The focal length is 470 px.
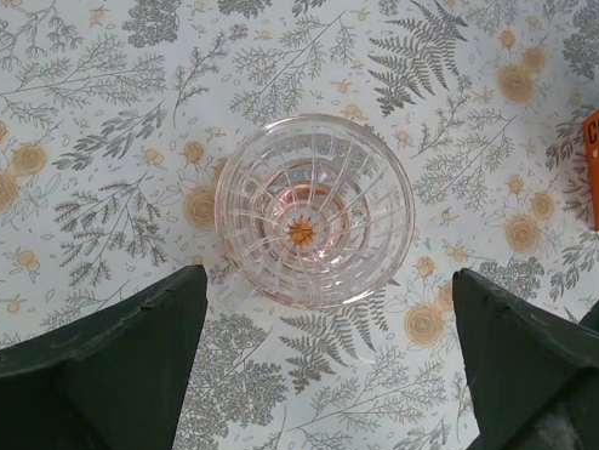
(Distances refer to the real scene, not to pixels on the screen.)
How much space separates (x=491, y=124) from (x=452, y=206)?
0.352 ft

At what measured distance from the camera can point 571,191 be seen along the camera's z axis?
0.501 metres

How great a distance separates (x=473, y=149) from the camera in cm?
49.5

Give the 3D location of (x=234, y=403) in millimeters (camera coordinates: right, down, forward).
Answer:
(-57, 158, 424)

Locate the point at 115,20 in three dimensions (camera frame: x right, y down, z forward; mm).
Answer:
(-179, -201, 469)

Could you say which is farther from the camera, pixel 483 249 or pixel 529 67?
pixel 529 67

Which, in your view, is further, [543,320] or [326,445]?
[326,445]

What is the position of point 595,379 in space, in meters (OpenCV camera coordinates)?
(0.044, 0.023, 0.067)

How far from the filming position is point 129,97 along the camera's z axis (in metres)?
0.458

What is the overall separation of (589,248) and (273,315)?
0.349 meters

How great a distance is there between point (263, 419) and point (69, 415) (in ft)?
1.236

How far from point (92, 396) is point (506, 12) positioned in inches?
23.38

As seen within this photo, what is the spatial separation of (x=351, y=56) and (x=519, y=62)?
20.0 cm

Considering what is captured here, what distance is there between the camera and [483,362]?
116mm

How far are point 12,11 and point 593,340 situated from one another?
54.3cm

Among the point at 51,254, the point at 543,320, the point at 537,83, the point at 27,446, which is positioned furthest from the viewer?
the point at 537,83

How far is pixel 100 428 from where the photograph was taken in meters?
0.086

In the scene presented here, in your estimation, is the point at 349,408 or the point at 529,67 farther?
the point at 529,67

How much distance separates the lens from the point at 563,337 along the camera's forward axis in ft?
0.283

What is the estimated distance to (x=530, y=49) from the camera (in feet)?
1.724

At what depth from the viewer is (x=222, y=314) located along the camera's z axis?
0.436 meters

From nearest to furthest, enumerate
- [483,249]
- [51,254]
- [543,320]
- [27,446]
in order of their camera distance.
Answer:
[27,446] < [543,320] < [51,254] < [483,249]

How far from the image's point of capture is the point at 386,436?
0.435m
